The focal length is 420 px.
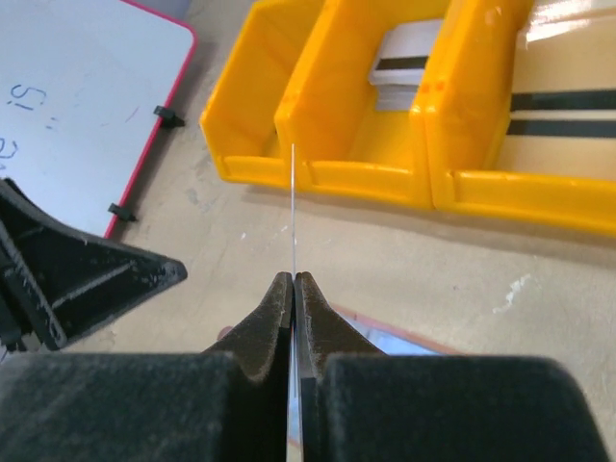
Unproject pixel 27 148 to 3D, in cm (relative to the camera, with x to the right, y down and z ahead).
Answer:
(-39.1, -11.4, 56.9)

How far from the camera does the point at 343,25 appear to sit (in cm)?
34.0

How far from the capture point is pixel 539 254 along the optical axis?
0.824 feet

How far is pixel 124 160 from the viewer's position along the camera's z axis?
57.7 centimetres

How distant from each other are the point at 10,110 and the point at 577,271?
688mm

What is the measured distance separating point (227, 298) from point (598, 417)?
0.299 meters

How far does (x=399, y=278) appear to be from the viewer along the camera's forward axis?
0.301 meters

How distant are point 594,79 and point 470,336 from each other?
17.3 cm

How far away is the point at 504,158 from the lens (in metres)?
0.278

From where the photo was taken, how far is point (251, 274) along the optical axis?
397mm

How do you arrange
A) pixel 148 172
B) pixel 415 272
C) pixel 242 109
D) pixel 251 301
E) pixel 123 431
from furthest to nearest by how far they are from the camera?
pixel 148 172, pixel 242 109, pixel 251 301, pixel 415 272, pixel 123 431

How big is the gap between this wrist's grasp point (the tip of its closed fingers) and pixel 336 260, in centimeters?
19.4

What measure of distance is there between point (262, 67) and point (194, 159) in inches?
6.70

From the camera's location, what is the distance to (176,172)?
1.841ft

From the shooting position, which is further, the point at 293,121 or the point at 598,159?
the point at 293,121

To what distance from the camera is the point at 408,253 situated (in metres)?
0.304

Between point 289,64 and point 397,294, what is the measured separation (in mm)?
279

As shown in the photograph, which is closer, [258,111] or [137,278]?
[137,278]

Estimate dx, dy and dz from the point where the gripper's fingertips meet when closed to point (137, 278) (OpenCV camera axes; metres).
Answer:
(-0.097, 0.011, 0.096)

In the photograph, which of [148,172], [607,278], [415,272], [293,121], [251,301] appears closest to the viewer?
[607,278]

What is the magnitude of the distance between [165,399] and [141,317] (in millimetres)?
497

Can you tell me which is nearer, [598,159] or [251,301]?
[598,159]

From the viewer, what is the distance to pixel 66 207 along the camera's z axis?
22.25 inches

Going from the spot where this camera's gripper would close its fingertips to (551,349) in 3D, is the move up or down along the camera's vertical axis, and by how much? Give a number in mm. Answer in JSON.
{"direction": "down", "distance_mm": 47}

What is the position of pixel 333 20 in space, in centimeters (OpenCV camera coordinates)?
(2.0, -16.7, 33.4)

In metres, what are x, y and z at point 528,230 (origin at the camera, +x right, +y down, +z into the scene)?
(0.136, 0.000, 0.260)

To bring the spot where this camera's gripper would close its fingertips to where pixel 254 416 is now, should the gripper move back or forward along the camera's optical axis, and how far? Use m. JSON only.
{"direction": "back", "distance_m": 0.102}
